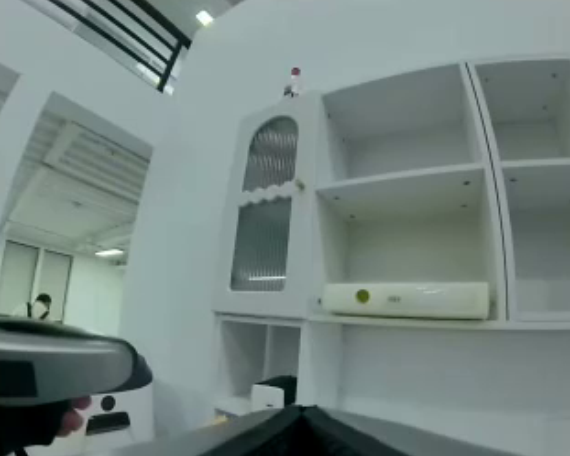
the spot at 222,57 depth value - 179 cm.
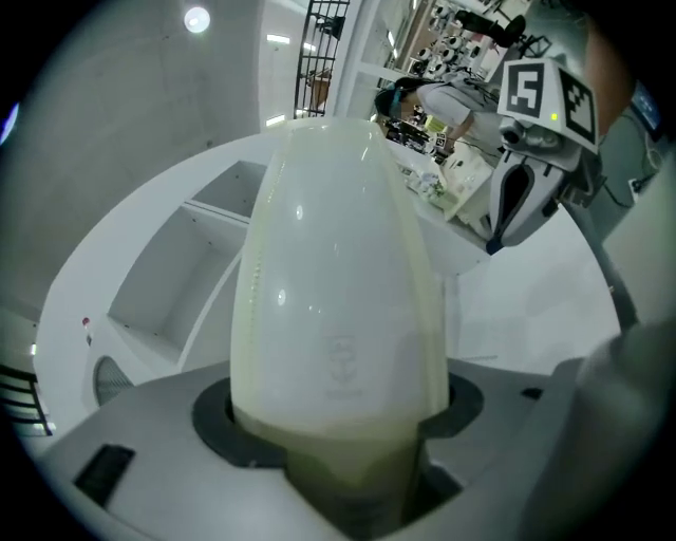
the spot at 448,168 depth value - 99 cm.
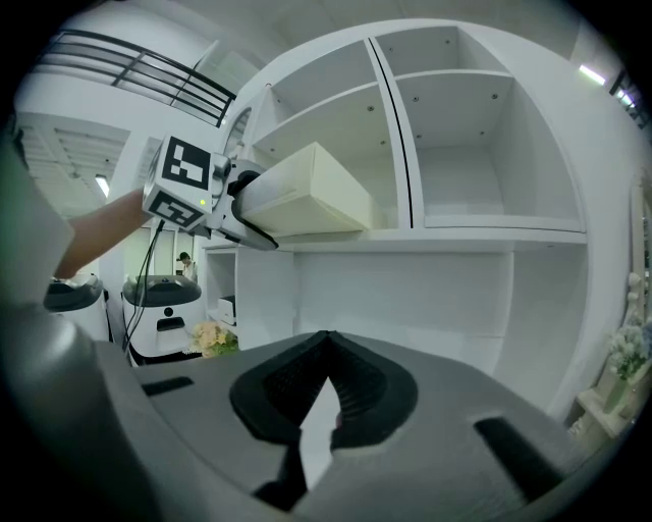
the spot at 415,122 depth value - 28 cm.
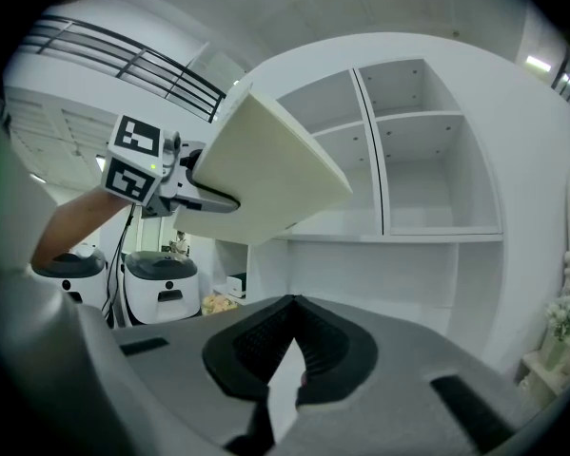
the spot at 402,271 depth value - 40 cm.
